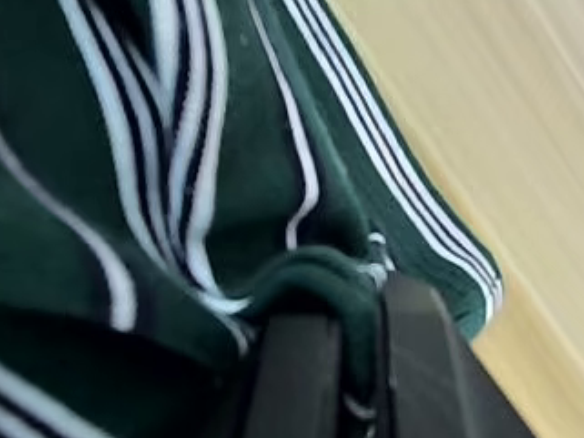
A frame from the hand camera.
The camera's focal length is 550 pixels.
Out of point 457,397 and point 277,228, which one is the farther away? Point 277,228.
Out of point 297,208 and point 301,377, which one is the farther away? Point 297,208.
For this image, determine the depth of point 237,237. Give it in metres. 0.093 metres.
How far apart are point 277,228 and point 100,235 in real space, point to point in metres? 0.029 metres.
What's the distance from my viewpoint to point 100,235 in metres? 0.082 metres.
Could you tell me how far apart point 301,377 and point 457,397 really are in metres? 0.020 metres.
